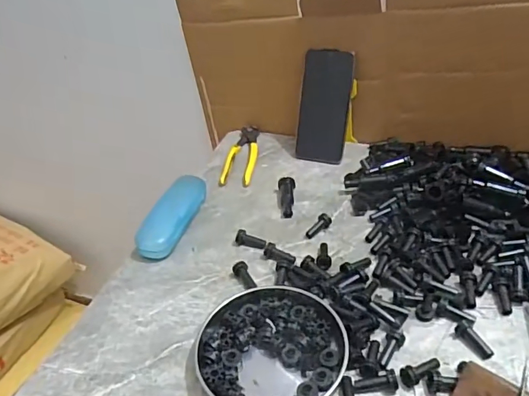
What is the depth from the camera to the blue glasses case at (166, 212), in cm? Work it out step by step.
Edge pixels: (196, 176), (143, 257)
Actual size across the view ≈ 12.8 cm
Size in pixels = sqrt((196 - 143)^2 + (257 - 176)^2) = 97 px
Focal length ≈ 460 px
Distance from the camera = focal length * actual size / size in pixels = 460 * 12.8 / 97 = 60.7 cm
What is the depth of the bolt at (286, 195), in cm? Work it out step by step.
Edge pixels: (286, 176), (286, 218)
Actual size across the view ≈ 5.8 cm
Size in pixels = 218 - 176 = 42 px
Distance from the camera = focal length * actual size / size in pixels = 460 * 5.8 / 42 = 63.5 cm
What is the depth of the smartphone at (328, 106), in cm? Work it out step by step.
Edge pixels: (331, 48), (318, 161)
Actual size across the view ≈ 17.3 cm
Size in pixels = sqrt((331 - 318)^2 + (161 - 48)^2) = 114 px
Distance from the camera = focal length * actual size / size in pixels = 460 * 17.3 / 114 = 69.8 cm
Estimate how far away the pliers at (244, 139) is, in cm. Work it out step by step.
Edge pixels: (241, 129), (225, 184)
Actual size across the view ≈ 9.2 cm
Size in pixels = sqrt((241 - 225)^2 + (184 - 129)^2) = 57 px
Distance from the camera = focal length * actual size / size in pixels = 460 * 9.2 / 57 = 74.2 cm
